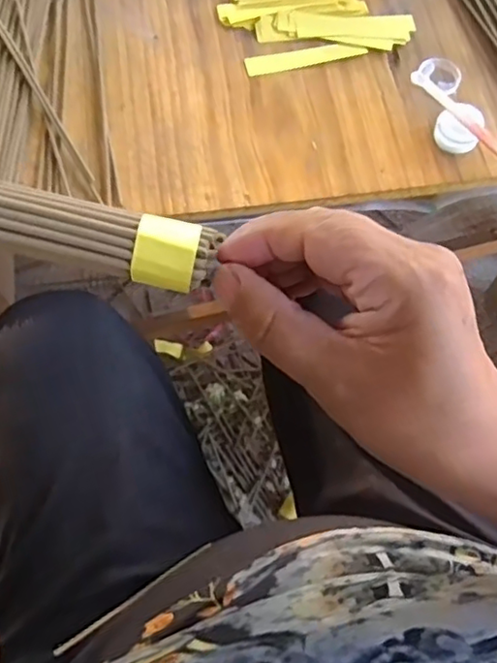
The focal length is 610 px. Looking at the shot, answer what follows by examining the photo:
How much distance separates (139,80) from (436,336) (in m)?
0.428

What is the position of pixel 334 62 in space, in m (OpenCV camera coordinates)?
(0.077, -0.241, 0.518)

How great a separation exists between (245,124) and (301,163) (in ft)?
0.198

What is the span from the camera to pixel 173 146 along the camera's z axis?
49.1 cm

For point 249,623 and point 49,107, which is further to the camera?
point 49,107

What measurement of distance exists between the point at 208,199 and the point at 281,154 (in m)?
0.073

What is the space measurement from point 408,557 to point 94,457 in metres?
0.211

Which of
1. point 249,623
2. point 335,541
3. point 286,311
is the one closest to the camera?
point 286,311

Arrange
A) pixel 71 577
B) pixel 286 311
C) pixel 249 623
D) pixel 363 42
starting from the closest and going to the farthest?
1. pixel 286 311
2. pixel 249 623
3. pixel 71 577
4. pixel 363 42

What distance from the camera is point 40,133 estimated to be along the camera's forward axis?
1.616 ft

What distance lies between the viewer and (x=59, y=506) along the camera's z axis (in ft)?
1.403

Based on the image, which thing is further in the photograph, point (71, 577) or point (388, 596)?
point (71, 577)

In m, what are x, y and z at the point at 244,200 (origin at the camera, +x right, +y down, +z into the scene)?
(-0.003, -0.104, 0.473)

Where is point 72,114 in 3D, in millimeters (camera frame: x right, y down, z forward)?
(-147, -181, 497)

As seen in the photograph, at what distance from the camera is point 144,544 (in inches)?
17.02

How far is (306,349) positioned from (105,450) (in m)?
0.276

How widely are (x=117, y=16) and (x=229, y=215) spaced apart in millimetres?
237

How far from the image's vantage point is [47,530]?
427 mm

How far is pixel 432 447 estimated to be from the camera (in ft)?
0.645

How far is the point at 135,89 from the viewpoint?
51.1 centimetres

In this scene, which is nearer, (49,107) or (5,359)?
(5,359)

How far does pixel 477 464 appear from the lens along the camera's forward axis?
0.657ft

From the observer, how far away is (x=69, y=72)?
1.686 feet
